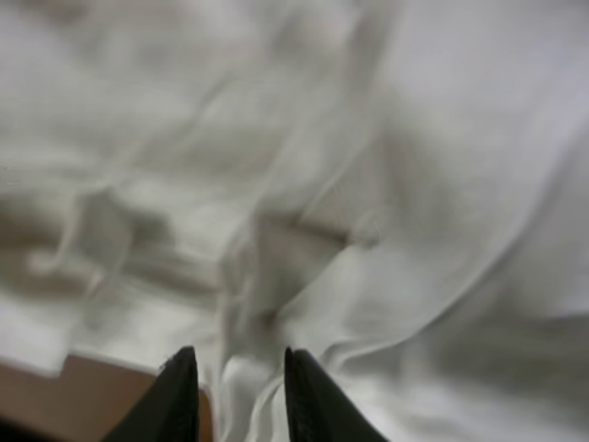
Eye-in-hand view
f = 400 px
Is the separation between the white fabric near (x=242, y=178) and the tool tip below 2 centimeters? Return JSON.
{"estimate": false}
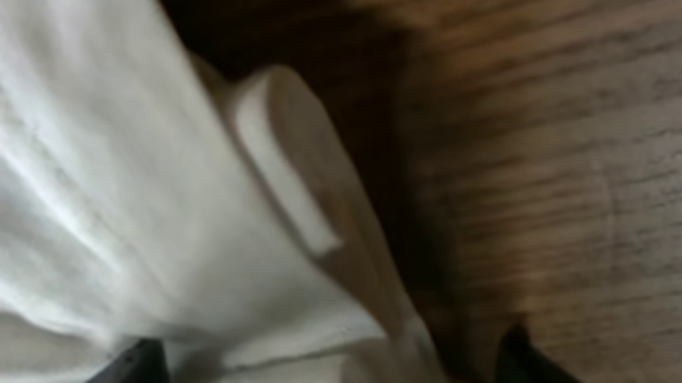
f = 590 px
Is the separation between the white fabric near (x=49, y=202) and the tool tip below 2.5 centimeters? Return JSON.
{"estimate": false}
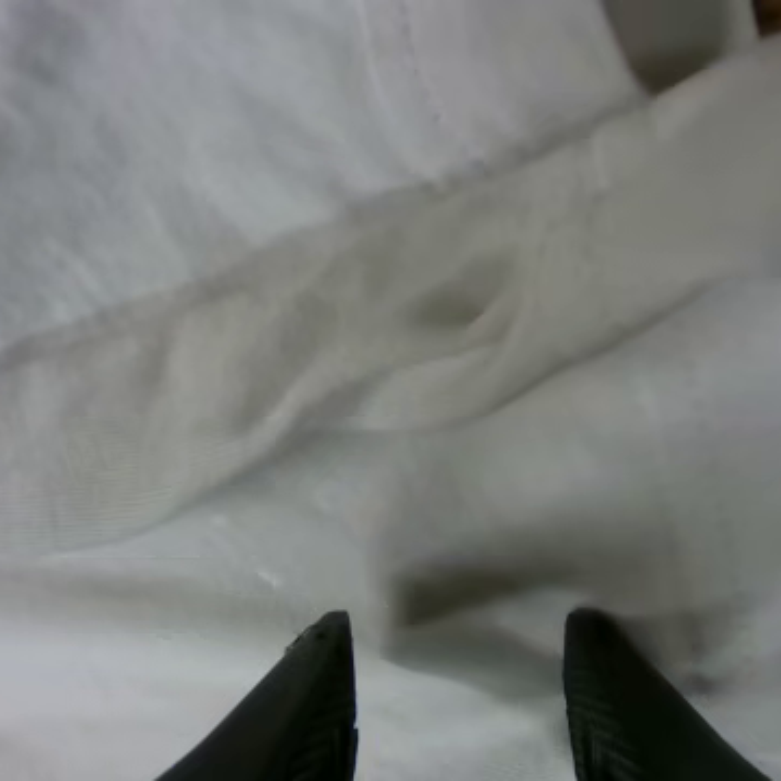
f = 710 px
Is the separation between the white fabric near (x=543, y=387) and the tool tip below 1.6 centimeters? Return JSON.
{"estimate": false}
